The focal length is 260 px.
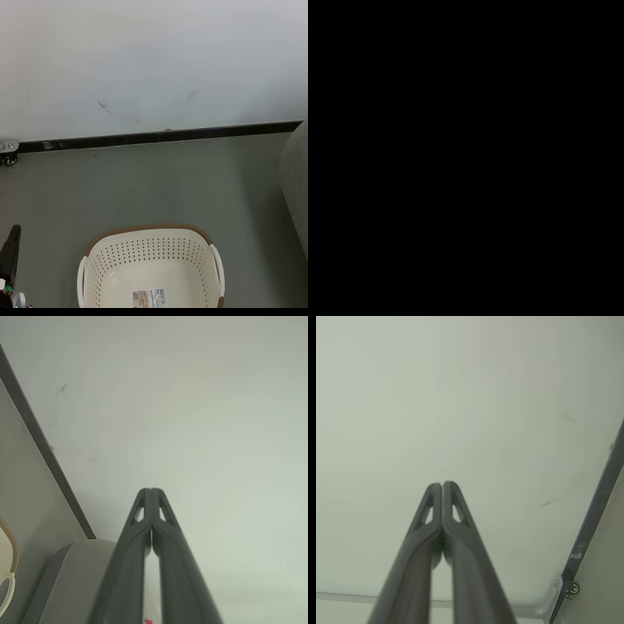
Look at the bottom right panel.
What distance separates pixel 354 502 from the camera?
2.602 feet

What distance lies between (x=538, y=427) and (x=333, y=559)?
0.820 metres

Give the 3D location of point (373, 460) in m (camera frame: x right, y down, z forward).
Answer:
(-0.280, -0.031, 0.740)

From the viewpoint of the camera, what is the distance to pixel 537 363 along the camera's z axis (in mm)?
688

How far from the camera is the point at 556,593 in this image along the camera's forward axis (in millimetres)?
989

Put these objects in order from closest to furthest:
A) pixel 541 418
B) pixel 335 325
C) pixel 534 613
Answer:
pixel 335 325, pixel 541 418, pixel 534 613

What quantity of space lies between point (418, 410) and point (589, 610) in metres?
0.869

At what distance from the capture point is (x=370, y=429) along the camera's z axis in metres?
0.702

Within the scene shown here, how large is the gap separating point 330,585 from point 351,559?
176mm

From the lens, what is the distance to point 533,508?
0.873 meters

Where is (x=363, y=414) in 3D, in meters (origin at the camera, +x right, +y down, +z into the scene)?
(-0.281, -0.148, 0.682)

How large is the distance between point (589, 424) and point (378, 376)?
0.567 m

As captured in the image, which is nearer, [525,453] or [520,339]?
[520,339]

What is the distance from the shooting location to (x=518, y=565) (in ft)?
3.222

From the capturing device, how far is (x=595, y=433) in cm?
78.5

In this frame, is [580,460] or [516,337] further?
[580,460]

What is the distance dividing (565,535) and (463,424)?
0.533 metres

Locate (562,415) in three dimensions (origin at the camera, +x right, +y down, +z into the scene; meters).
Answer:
(0.238, -0.138, 0.752)

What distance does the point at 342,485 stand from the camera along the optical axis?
0.761 meters

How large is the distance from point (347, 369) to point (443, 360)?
0.232 metres

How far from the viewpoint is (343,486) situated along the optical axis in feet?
2.503

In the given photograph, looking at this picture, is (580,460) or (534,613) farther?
(534,613)

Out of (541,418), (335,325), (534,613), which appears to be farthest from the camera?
(534,613)
